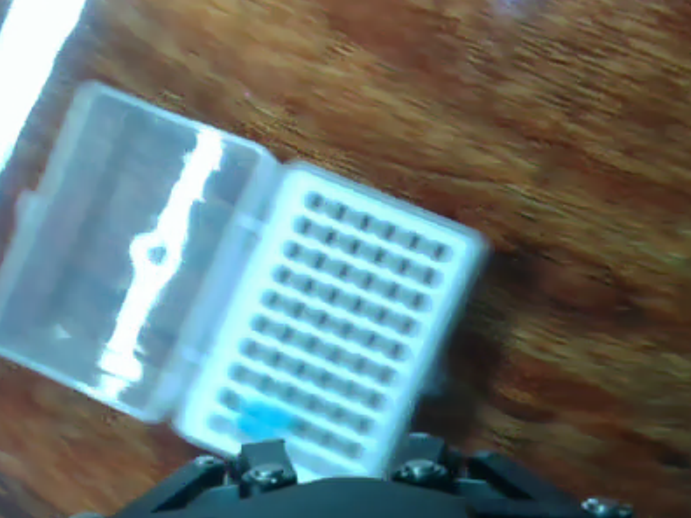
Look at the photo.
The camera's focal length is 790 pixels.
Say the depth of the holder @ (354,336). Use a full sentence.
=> The camera is separated from the holder @ (354,336) by 32.9 centimetres.
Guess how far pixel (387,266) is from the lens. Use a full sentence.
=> Pixel (387,266) has a depth from the camera of 32.9 centimetres.
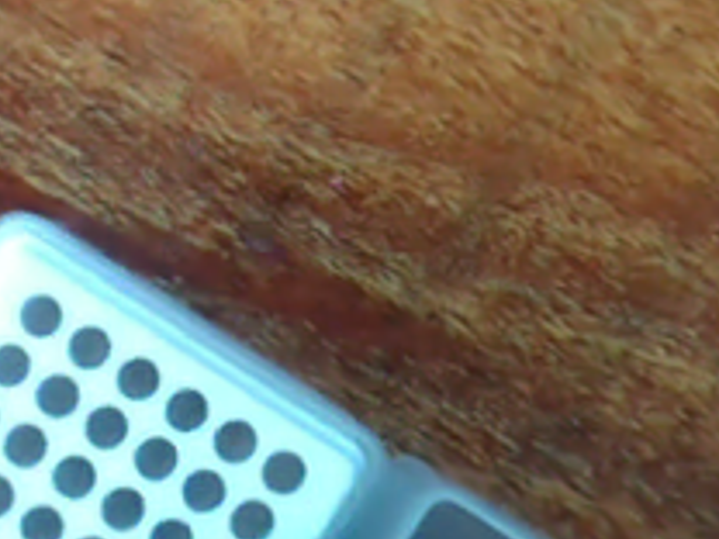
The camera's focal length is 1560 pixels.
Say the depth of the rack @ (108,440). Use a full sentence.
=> The camera is separated from the rack @ (108,440) by 28.1 centimetres.
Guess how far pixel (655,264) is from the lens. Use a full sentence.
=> Pixel (655,264) has a depth from the camera of 34.6 centimetres.
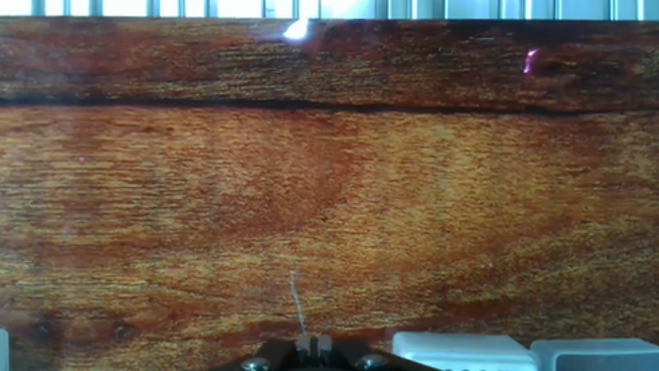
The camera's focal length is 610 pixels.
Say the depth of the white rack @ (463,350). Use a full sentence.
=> The camera is separated from the white rack @ (463,350) by 38.7 centimetres.
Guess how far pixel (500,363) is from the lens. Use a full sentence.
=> Pixel (500,363) has a depth from the camera of 37.2 centimetres.
